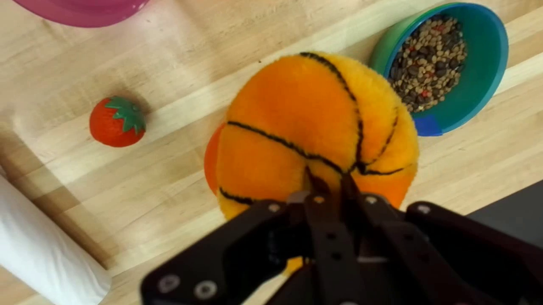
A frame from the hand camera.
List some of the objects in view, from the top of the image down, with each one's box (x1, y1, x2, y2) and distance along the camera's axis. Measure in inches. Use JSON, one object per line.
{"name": "teal bowl", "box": [369, 3, 509, 136], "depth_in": 11.0}
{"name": "orange round object", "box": [90, 97, 146, 147], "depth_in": 9.9}
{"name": "white paper towel roll", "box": [0, 175, 111, 305], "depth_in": 11.3}

